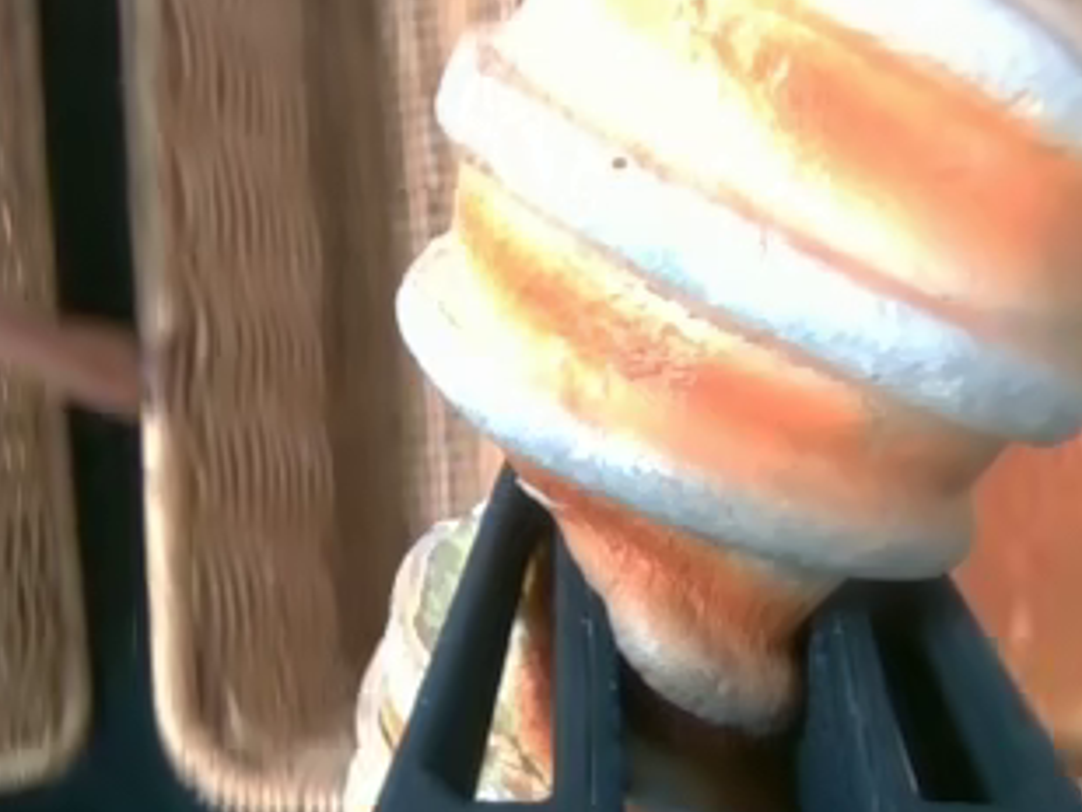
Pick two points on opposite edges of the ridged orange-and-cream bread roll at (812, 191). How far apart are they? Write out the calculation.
Physical span ~ 5.2 cm
Endpoints: (480, 426), (1078, 4)
Span in pixels = sqrt((1078 - 480)**2 + (426 - 4)**2) = 732 px
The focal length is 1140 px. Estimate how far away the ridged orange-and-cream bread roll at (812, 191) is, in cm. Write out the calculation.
Distance = focal length * physical span / span in pixels = 1140 * 5.2 / 732 = 8.1 cm
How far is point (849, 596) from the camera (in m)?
0.09
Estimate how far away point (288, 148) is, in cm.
28.7
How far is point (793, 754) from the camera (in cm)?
10.1
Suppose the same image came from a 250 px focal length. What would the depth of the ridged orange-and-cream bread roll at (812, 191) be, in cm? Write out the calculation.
Distance = focal length * physical span / span in pixels = 250 * 5.2 / 732 = 1.8 cm
